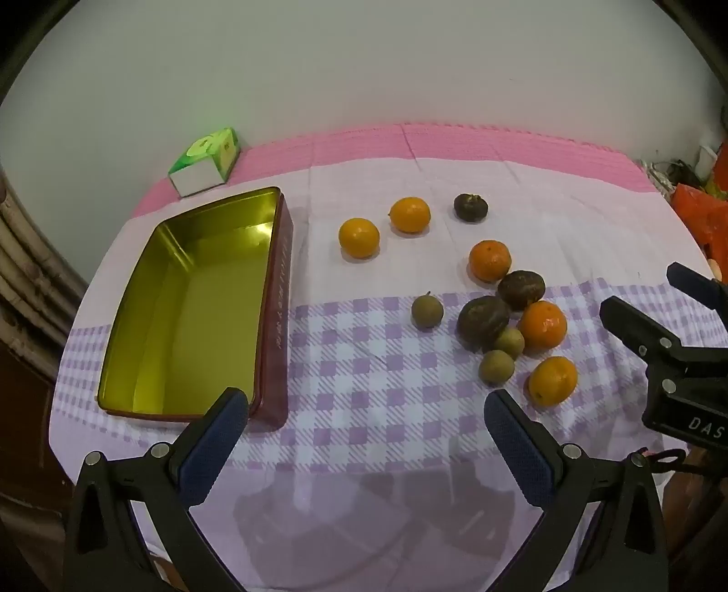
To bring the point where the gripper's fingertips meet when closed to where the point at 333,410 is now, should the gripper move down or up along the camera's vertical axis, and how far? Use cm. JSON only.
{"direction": "down", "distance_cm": 3.8}

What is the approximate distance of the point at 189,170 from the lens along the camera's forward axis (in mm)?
347

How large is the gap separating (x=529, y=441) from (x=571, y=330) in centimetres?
19.1

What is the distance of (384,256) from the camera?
26.1 cm

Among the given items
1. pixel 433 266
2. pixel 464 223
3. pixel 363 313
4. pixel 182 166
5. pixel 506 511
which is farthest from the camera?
pixel 182 166

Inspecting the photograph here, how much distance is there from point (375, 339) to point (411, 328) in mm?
29

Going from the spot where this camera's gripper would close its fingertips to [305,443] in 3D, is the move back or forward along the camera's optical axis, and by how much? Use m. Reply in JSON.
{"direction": "forward", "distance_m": 0.046}

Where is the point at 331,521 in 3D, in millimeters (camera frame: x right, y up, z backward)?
(-23, -141, -145)

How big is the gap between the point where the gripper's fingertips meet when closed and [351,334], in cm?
9.0

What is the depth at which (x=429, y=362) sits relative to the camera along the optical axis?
0.661 ft

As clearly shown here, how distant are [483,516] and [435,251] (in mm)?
231

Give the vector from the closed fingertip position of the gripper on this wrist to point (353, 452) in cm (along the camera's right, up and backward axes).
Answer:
(-0.8, -6.2, -4.1)

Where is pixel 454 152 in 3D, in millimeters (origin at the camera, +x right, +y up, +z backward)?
(138, 241, -369)

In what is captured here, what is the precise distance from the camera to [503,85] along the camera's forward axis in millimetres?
349

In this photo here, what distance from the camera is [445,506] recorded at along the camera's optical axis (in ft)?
0.474

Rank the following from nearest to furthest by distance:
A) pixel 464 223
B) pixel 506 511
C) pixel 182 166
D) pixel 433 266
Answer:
pixel 506 511 → pixel 433 266 → pixel 464 223 → pixel 182 166

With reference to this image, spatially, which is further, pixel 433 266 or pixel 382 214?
pixel 382 214

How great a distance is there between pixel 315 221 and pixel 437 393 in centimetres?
22.0

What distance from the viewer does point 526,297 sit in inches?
7.68

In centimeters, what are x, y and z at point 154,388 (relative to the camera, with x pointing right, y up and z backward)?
(-20.1, -7.6, -20.3)

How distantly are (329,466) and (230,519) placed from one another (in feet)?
0.300

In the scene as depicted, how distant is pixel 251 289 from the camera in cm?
25.5

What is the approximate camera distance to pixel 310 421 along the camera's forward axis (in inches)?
7.30

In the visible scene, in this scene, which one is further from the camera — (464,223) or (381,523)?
(464,223)

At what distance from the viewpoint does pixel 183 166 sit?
1.110 feet

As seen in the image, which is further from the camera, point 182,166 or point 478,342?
point 182,166

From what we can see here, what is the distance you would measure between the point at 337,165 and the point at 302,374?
11.80 inches
